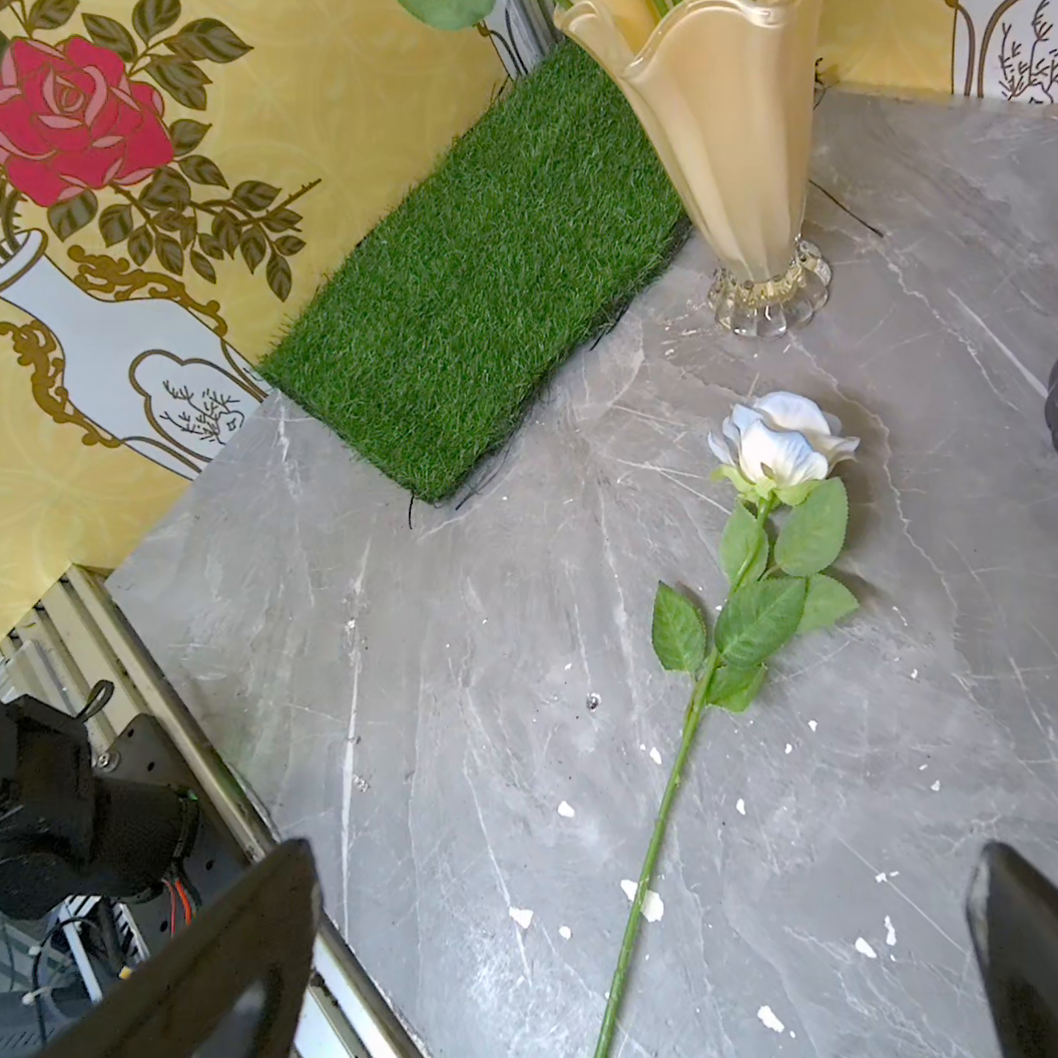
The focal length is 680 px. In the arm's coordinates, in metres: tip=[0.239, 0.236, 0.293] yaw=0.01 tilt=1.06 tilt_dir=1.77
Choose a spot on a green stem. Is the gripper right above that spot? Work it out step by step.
Green stem: pixel (606, 1032)
Going straight down, the gripper lands at: (821, 929)
Offset right in the image: about -0.106 m
Offset up in the image: about -0.040 m
Image right, in the arm's axes = (cos(yaw), sin(yaw)) = (cos(0.01), sin(0.01)) = (1.000, 0.010)
Image up, in the arm's axes = (-sin(yaw), cos(yaw)) = (-0.010, 1.000)
Move = offset right * image right + offset up * image up = -0.106 * (1.000, 0.010) + (-0.040) * (-0.010, 1.000) = (-0.106, -0.041) m
New position = tip + move = (0.239, 0.236) + (-0.106, -0.041) = (0.133, 0.195) m
Length of the move = sqrt((-0.106)^2 + (-0.041)^2) = 0.114 m
Lined up (within 0.02 m)? 0.114 >= 0.02, so no
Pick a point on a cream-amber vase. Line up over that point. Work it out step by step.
Cream-amber vase: pixel (706, 68)
Going straight down, the gripper lands at: (821, 929)
Offset right in the image: about 0.011 m, after correcting for the viewing angle (in raw pixels, the point is left of the landing spot)
Offset up in the image: about 0.320 m
Image right, in the arm's axes = (cos(yaw), sin(yaw)) = (cos(0.01), sin(0.01)) = (1.000, 0.010)
Image up, in the arm's axes = (-sin(yaw), cos(yaw)) = (-0.010, 1.000)
Move = offset right * image right + offset up * image up = 0.011 * (1.000, 0.010) + 0.320 * (-0.010, 1.000) = (0.008, 0.320) m
New position = tip + move = (0.239, 0.236) + (0.008, 0.320) = (0.247, 0.556) m
Length of the move = sqrt(0.008^2 + 0.320^2) = 0.320 m
Lined up before the move (within 0.02 m)? 0.320 >= 0.02, so no
